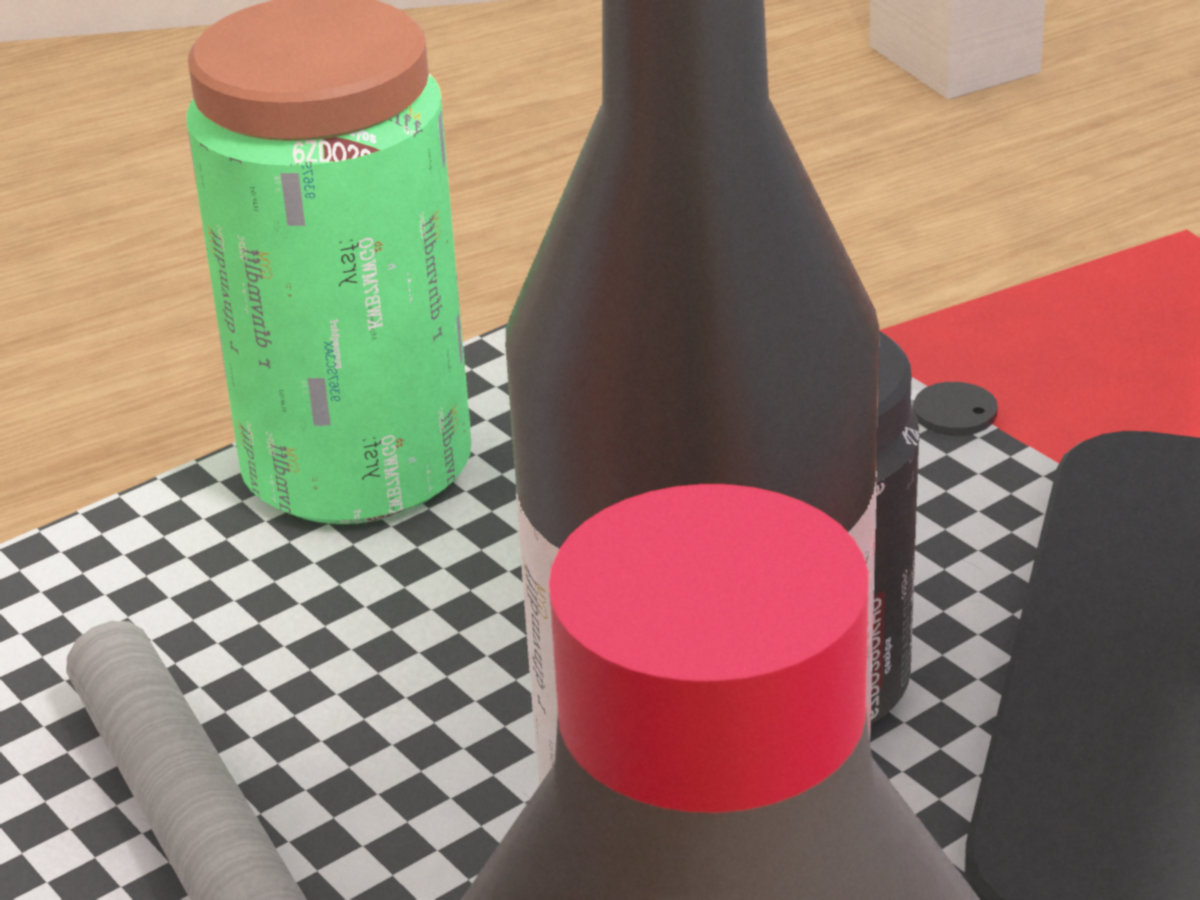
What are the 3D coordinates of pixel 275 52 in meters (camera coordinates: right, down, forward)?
(-0.092, -0.113, 0.706)

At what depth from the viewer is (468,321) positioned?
2.491 meters

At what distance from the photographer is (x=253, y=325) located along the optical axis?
72.9 cm

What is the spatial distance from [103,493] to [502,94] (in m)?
0.848

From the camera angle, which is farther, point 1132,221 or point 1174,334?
point 1132,221

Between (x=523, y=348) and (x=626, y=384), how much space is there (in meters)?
0.028

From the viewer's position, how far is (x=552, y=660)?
527 mm

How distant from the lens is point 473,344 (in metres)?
0.852

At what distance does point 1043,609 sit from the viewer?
70.5 cm

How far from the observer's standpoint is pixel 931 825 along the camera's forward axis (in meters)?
0.649

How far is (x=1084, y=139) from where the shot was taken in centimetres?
274.9

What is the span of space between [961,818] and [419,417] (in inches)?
8.23

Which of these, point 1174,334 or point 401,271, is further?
point 1174,334

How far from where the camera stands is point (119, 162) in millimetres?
2804

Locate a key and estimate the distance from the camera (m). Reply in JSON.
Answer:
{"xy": [954, 408], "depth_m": 0.802}

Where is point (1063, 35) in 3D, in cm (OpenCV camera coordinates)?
(55.3, -49.5, 296.6)

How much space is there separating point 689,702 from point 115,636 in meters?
0.488

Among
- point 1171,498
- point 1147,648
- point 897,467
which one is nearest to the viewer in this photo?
point 897,467
